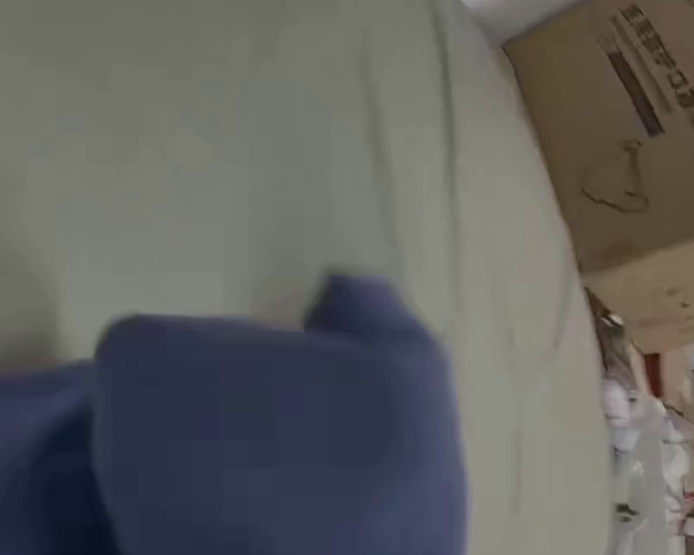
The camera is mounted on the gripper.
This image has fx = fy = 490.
- Find the distance between pixel (405,15) and the camera. A rough figure will do.
- Approx. 58 cm
- What's the depth of pixel (140,98) in this frame? A rough figure will do.
- Approx. 23 cm
- How far is pixel (296,28) from me, looking through this camera? A rough figure will do.
- Approx. 37 cm
- Let me know the depth of pixel (287,8). A rough figure will do.
- Approx. 37 cm
- what's the real distance pixel (296,28) to pixel (307,45)
A rough figure will do.
- Approx. 2 cm
- How far does pixel (82,31) lie from the point of view of this shot? A rough figure will do.
- Approx. 22 cm
- What is the direct line distance between pixel (140,98) and pixel (405,15)? A rough figure will do.
- Approx. 47 cm
- Can you tell how far pixel (678,378) is from the camera? A rough figure will do.
- Approx. 113 cm
